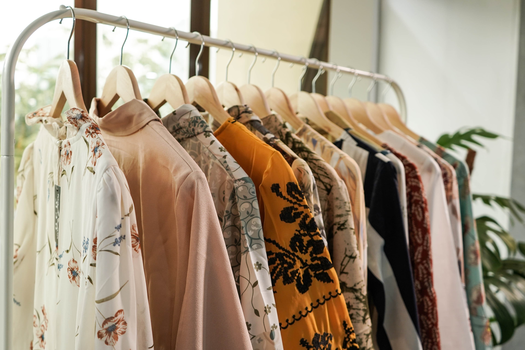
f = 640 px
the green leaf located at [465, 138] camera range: 87.8in.
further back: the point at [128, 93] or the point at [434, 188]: The point at [434, 188].
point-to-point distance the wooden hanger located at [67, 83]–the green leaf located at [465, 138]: 59.1in.
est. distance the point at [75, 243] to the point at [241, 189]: 12.1in.
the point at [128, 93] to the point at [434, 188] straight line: 30.3in.
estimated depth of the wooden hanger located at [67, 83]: 46.5in.
